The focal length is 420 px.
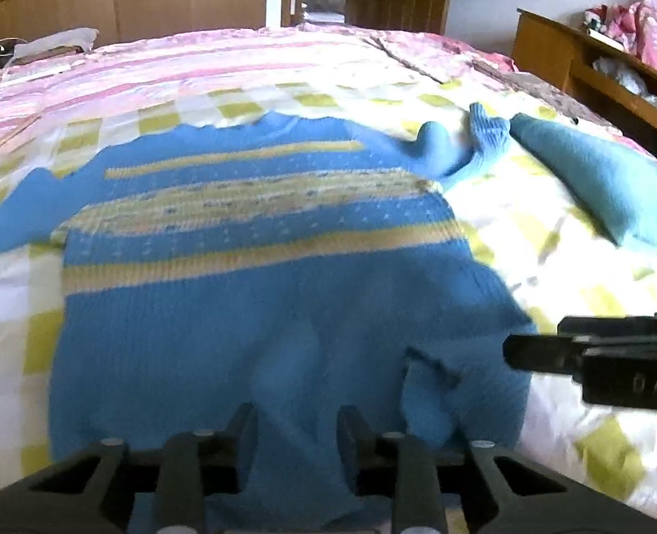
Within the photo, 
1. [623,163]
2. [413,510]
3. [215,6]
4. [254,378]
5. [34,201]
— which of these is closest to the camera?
[413,510]

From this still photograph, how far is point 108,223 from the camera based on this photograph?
32.1 cm

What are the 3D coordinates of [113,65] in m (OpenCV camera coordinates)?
(-0.496, -0.500, 0.815)

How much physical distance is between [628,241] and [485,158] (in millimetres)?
203

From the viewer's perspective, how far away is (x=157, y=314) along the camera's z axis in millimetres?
259

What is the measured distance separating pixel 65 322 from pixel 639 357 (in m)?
0.318

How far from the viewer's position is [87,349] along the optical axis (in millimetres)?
231

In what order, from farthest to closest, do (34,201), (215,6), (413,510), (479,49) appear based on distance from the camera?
(479,49), (215,6), (34,201), (413,510)

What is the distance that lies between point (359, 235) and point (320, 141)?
179 mm

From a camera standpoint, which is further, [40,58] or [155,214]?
[40,58]

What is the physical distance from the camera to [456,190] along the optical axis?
0.434 m

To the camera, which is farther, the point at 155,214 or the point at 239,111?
the point at 239,111

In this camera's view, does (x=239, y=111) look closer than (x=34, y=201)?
No

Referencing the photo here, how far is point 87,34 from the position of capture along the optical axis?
3.900 feet

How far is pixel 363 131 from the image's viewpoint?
49.2 cm

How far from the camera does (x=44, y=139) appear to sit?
19.05 inches

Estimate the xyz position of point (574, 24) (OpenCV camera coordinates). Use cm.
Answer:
(129.9, -131.3, 162.0)

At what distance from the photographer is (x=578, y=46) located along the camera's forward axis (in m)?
1.291

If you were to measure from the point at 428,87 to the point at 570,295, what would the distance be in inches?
21.69

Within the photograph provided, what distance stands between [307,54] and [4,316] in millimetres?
867

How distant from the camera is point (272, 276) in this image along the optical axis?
0.966 feet

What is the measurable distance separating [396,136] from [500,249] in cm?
22.5

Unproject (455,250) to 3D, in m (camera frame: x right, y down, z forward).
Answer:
(0.109, -0.016, 0.347)
